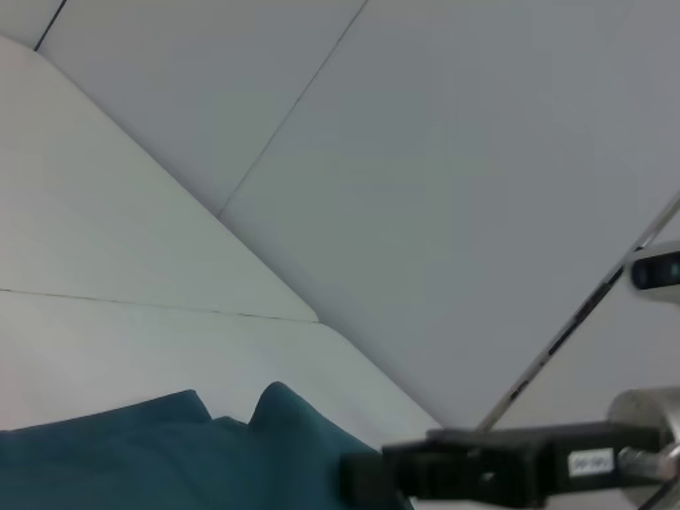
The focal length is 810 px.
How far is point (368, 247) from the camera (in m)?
0.86
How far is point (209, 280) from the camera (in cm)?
73.5
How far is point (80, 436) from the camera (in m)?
0.39
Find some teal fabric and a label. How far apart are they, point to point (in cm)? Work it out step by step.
Teal fabric: pixel (153, 480), depth ≈ 39.9 cm
Label: pixel (583, 462), depth ≈ 39.8 cm
Gap across the image ≈ 21.0 cm
Depth gap = 39.9 − 39.8 = 0.1 cm
Straight-line distance = √(gap across the image² + depth gap²) = √(21.0² + 0.1²) = 21.0 cm
